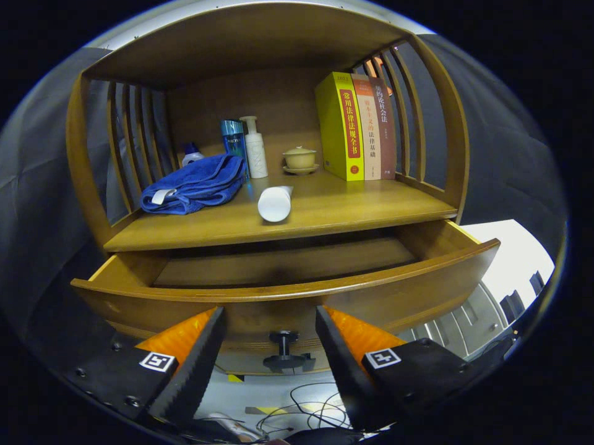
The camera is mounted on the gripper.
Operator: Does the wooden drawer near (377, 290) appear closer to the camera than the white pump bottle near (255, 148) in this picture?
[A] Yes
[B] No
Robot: A
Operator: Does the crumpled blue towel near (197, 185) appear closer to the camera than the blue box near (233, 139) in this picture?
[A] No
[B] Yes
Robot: B
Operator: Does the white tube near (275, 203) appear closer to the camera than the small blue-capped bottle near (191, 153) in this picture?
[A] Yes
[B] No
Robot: A
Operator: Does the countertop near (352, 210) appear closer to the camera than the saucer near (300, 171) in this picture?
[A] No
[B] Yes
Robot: B
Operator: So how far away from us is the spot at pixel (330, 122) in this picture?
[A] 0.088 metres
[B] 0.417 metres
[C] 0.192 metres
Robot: B
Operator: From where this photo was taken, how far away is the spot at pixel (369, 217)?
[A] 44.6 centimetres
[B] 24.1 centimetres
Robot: B
